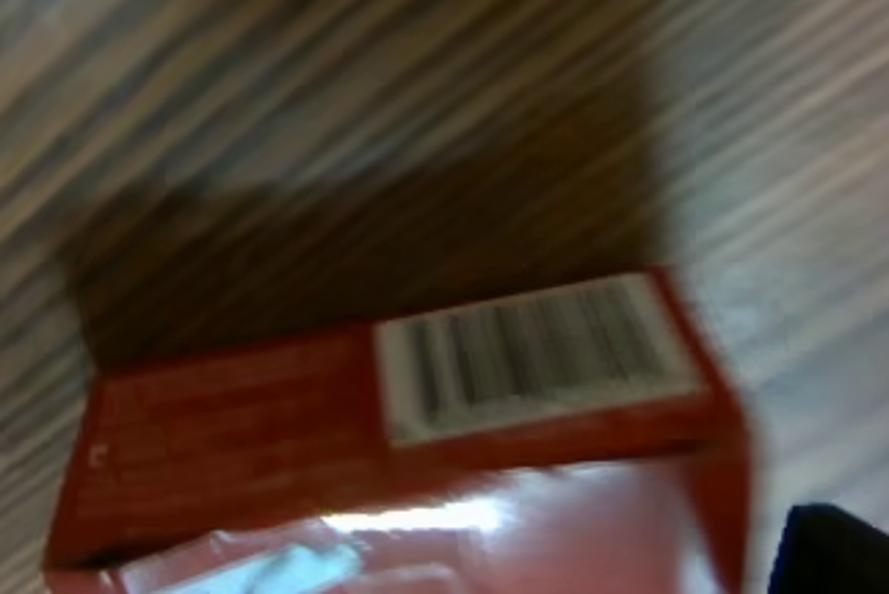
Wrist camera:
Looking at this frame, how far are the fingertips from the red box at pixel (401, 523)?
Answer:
13mm
